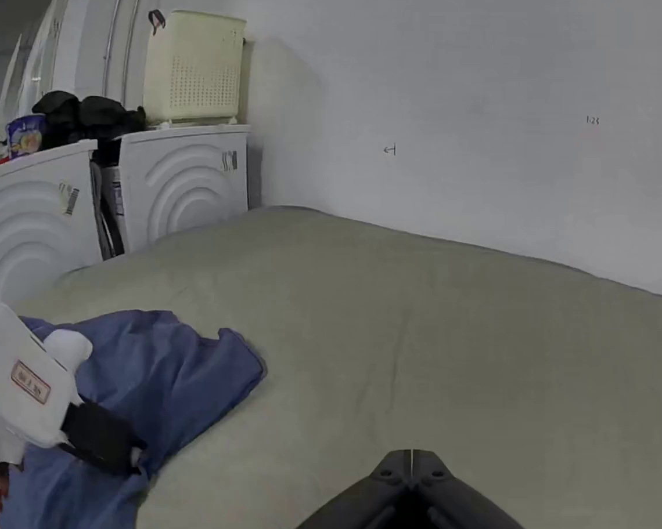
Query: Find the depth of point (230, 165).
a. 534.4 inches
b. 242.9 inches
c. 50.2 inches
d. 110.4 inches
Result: c
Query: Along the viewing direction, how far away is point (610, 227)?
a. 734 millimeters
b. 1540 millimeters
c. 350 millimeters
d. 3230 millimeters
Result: a
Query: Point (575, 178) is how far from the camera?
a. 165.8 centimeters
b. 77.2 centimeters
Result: b
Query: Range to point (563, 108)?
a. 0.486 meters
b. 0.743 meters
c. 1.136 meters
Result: b
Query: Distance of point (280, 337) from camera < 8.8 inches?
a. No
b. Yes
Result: a
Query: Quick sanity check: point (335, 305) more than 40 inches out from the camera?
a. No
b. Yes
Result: a
